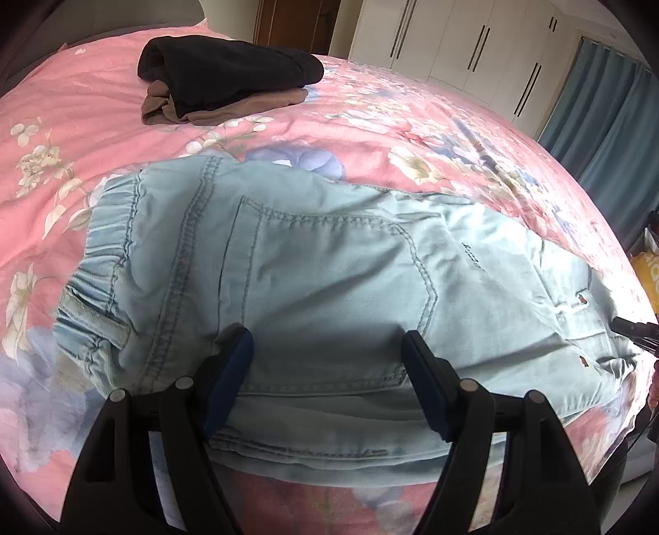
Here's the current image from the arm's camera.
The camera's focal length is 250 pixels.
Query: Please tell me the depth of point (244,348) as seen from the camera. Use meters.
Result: 0.093 m.
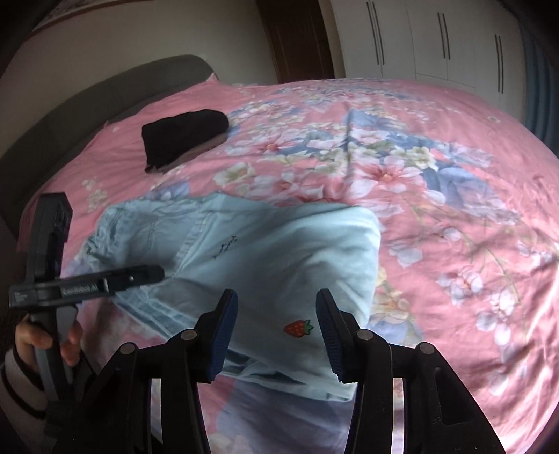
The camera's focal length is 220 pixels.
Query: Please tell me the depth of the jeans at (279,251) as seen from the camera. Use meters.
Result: 0.186 m.
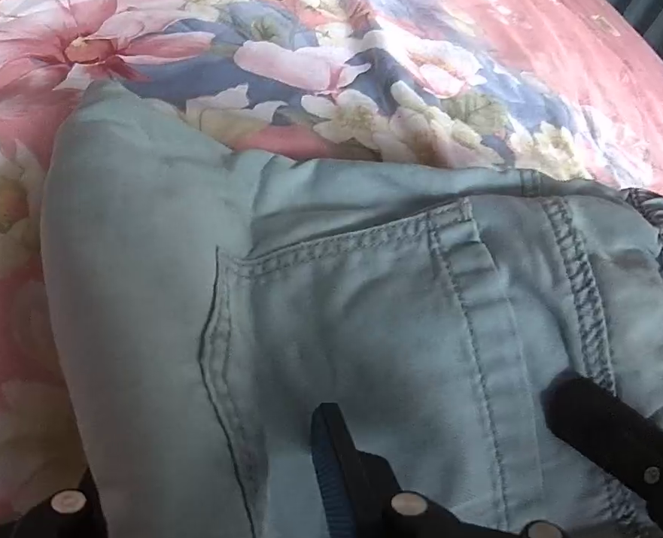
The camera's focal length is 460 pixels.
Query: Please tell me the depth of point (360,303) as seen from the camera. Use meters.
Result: 0.138 m.
